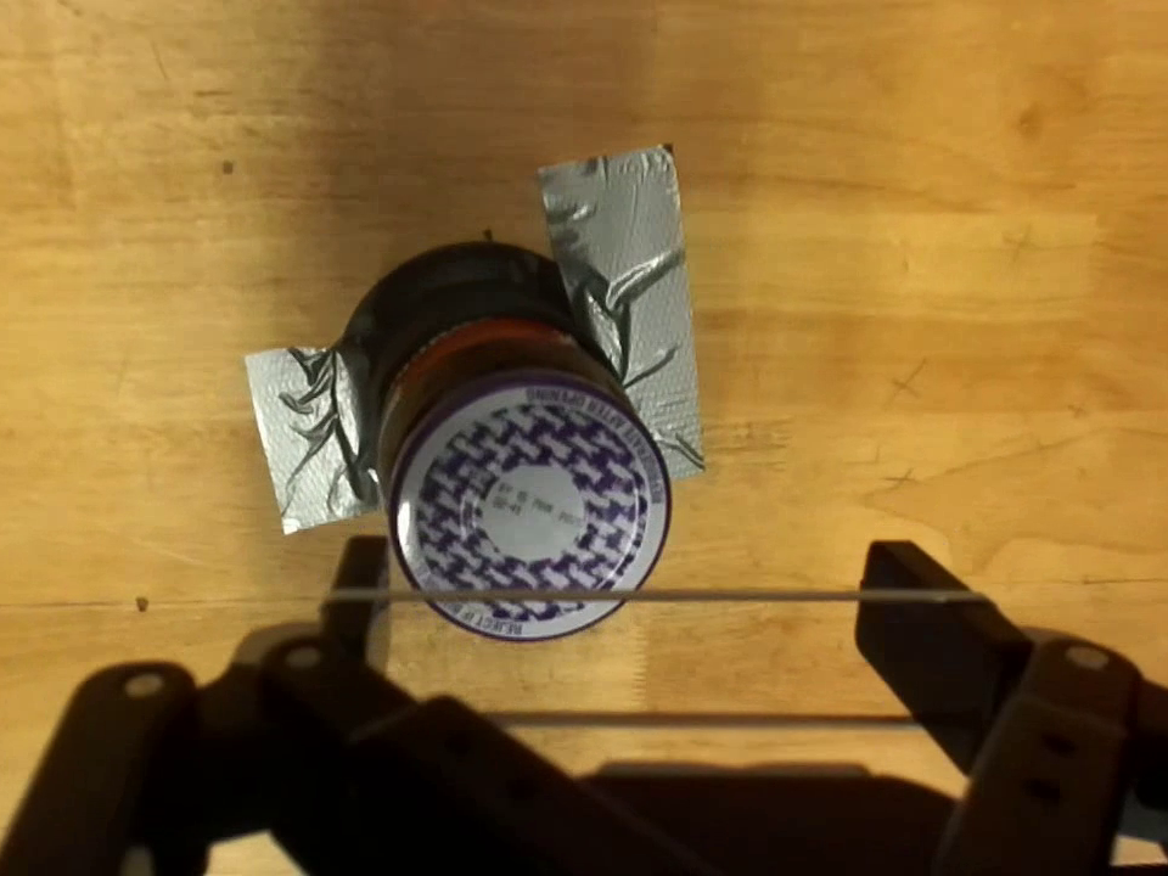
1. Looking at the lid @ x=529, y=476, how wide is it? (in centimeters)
6.3 cm
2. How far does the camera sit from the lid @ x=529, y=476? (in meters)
0.202 m
